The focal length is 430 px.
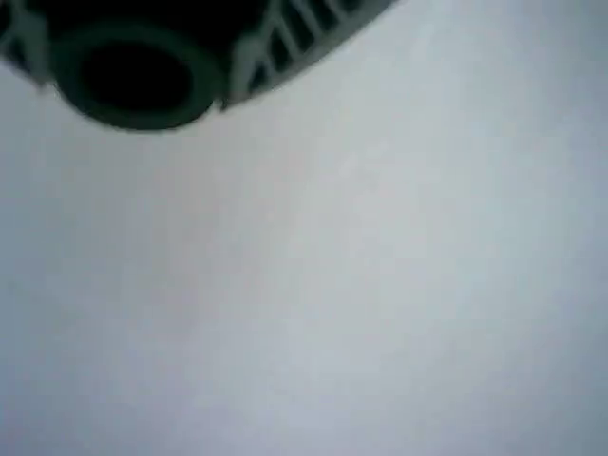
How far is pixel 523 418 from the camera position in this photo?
0.656 ft

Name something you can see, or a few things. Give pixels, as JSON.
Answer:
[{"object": "sleeve", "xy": [142, 115]}]
